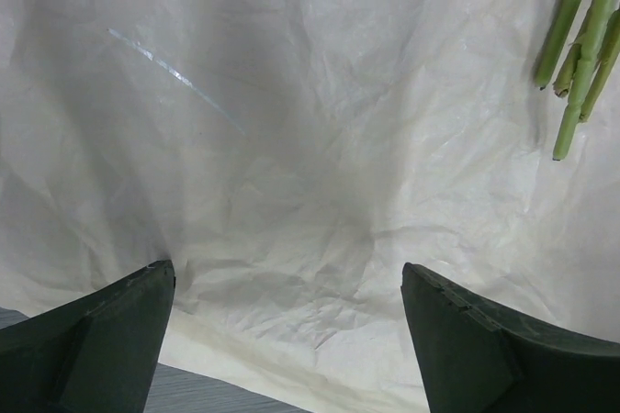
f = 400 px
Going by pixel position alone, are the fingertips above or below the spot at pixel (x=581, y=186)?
below
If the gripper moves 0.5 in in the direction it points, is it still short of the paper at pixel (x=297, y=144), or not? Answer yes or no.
yes
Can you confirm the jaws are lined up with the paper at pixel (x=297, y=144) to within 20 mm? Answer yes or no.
no
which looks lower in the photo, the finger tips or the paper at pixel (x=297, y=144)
the finger tips
